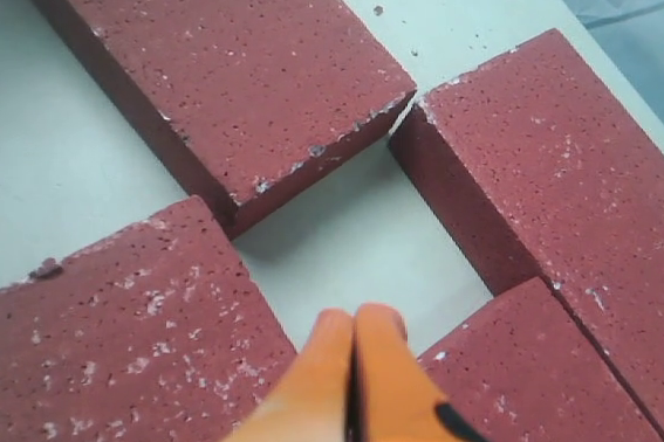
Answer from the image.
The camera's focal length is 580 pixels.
**What's the lateral misalignment of the brick near <130, 357> relative to the jaws?**
left: 8.1 cm

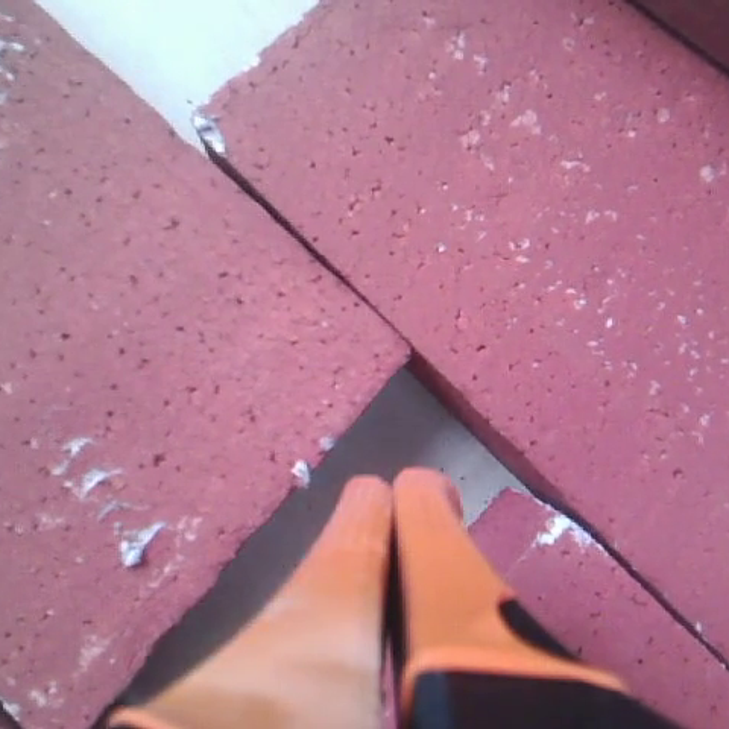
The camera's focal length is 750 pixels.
**What's the lateral misalignment of the brick near <137, 353> relative to the jaws?**
left: 5.7 cm

